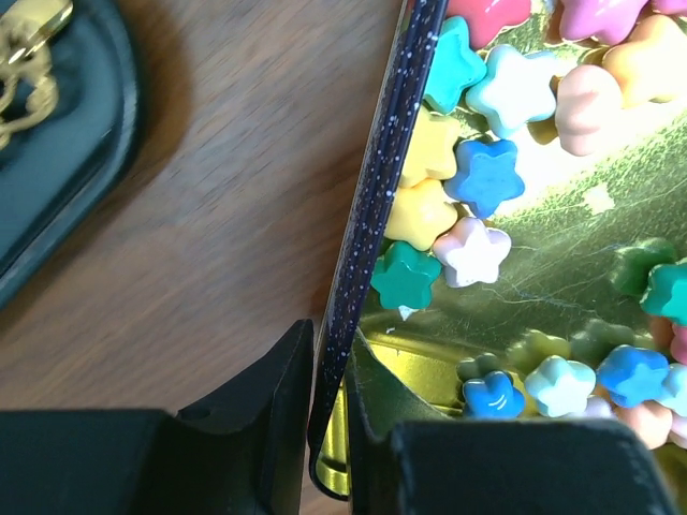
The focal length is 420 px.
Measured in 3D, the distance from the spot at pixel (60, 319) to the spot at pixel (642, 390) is 21.8cm.
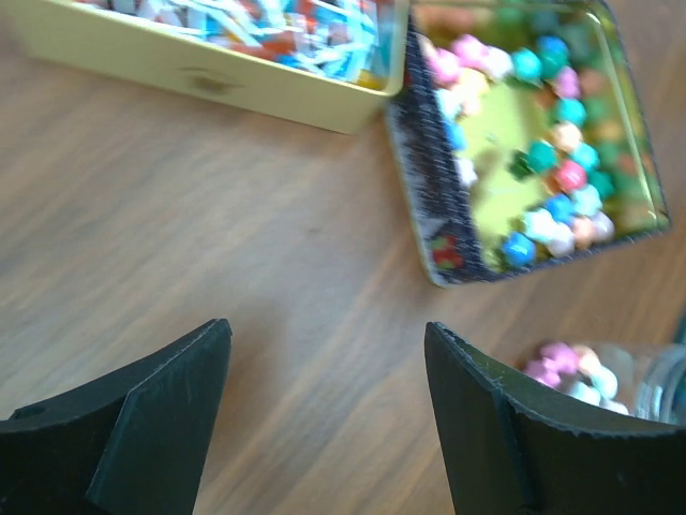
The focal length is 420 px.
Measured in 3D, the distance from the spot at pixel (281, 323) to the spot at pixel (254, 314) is 1.6cm.
